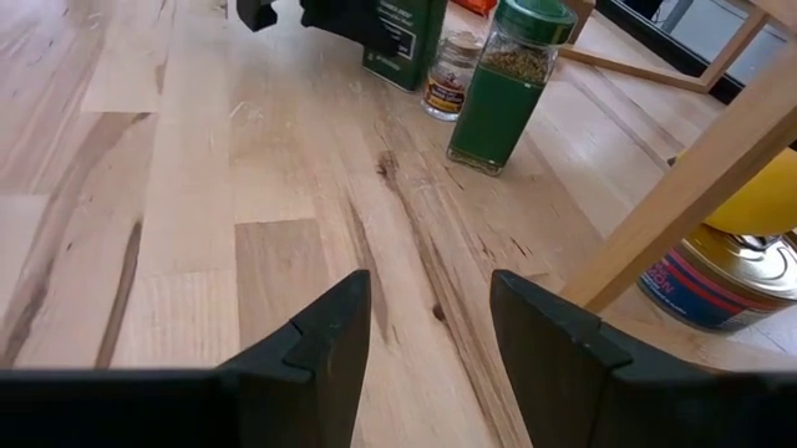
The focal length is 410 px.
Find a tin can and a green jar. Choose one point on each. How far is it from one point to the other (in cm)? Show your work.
Tin can: pixel (720, 281), depth ≈ 20.3 cm
Green jar: pixel (532, 23), depth ≈ 21.5 cm
Difference in the image plane ≈ 16.5 cm
Depth difference = 21.5 - 20.3 = 1.2 cm
Distance = √(difference in the image plane² + depth difference²) = √(16.5² + 1.2²) = 16.5 cm
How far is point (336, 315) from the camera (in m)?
0.08
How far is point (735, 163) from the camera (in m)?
0.12
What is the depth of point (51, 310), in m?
0.17
